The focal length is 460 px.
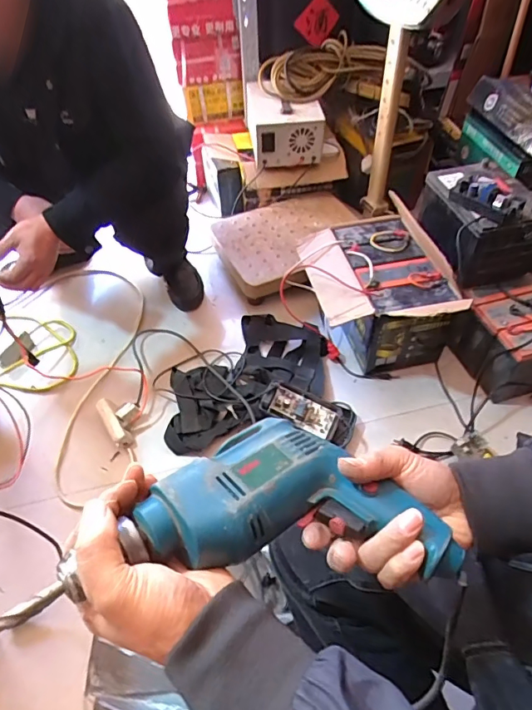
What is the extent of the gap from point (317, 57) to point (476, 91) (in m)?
0.427

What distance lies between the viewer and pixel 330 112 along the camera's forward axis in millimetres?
1379

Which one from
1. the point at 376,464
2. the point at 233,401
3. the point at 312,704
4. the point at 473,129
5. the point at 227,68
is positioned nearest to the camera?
the point at 312,704

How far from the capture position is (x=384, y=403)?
1035 mm

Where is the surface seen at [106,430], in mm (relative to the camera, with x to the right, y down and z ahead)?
(-350, 166, 1017)

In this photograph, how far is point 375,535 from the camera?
13.31 inches

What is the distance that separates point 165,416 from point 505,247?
804 millimetres

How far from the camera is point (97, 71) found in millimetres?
773

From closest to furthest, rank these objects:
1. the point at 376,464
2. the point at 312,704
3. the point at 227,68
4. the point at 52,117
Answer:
the point at 312,704
the point at 376,464
the point at 52,117
the point at 227,68

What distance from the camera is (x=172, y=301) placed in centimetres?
123.0

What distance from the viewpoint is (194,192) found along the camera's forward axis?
1.471 metres

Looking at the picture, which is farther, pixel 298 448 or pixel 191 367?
pixel 191 367

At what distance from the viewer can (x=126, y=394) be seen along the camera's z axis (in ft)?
3.526

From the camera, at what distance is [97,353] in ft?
3.877

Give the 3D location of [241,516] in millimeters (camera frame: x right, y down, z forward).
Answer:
(-17, 111, 318)

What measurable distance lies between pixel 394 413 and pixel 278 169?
0.770 m

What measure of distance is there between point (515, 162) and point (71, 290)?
1.204 m

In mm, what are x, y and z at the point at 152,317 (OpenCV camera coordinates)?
(-301, -100, 1227)

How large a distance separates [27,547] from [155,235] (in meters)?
0.701

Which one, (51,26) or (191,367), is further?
(191,367)

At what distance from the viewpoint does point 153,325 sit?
1212mm

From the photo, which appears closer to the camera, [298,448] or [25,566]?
[298,448]

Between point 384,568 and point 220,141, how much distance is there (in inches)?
51.41
